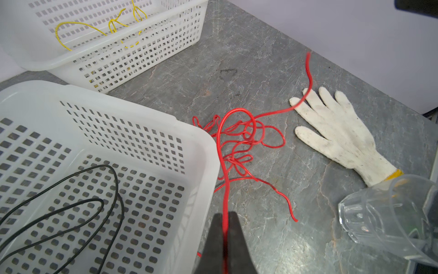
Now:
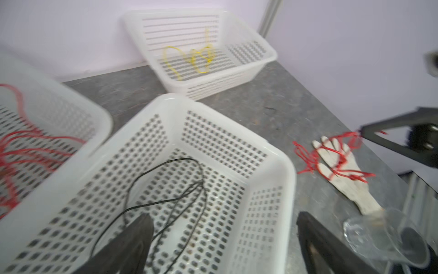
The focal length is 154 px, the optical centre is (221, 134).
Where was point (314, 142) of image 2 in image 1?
[292, 99]
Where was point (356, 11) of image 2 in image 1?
out of view
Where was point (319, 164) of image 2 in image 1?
[299, 128]
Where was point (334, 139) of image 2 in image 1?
[321, 88]
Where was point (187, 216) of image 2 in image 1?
[95, 246]
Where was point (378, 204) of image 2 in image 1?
[391, 165]
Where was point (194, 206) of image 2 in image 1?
[106, 229]
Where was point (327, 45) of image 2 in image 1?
out of view
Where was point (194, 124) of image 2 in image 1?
[81, 118]
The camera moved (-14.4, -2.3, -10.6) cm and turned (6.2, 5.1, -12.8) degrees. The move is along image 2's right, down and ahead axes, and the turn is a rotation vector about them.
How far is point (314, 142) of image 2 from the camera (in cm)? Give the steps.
In image 1: (292, 99)
Lens distortion: small
Without the rotation = (292, 99) rotated by (-6.2, -5.1, 12.8) degrees = (279, 131)
Disparity in x = 279 - 314 = -35 px
Pixels from centre = 279 - 221 = 58 px
Depth = (focal length * move right - pixels from centre * move ahead) / disparity = (154 * (-14.4) - 58 * (-10.6)) / (-35) = (-2217.6 - (-614.8)) / (-35) = -1602.8 / (-35) = 45.8 cm
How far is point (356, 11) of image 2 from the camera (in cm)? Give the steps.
In image 1: out of view, so can't triangulate
Estimated depth: about 46.2 cm
